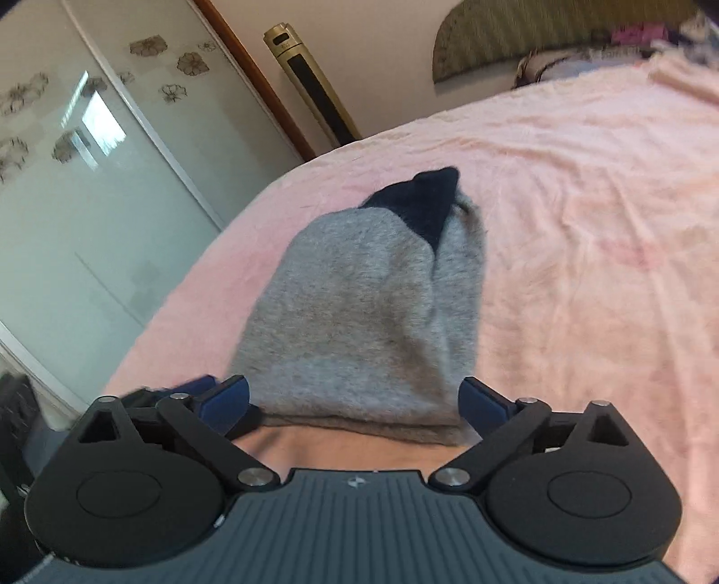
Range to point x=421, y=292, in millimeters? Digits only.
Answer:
203
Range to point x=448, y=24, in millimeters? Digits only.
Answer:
957
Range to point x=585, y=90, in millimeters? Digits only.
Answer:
390
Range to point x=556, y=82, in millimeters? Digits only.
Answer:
480
